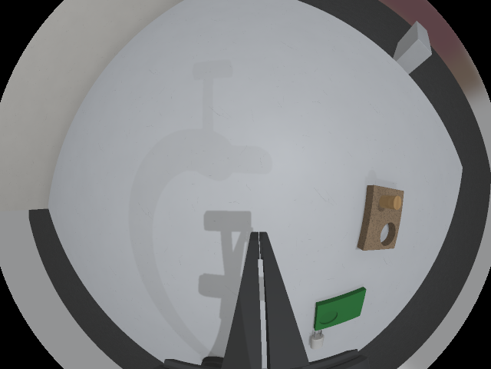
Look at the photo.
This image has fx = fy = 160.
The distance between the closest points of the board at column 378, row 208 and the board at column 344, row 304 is 8.0 cm.
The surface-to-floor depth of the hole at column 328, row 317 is 0.4 cm.
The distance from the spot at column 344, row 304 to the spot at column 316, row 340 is 9.3 cm.
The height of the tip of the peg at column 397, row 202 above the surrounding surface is 3.2 cm.
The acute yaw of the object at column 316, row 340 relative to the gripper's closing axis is 80°.
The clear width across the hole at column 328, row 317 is 3.6 cm.
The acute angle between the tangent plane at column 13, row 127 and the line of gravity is 0°.
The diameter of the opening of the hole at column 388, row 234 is 4.0 cm.
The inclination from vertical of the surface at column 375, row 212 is 89°.
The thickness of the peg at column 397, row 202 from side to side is 1.9 cm.
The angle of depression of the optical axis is 85°.
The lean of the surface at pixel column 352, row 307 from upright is 90°.
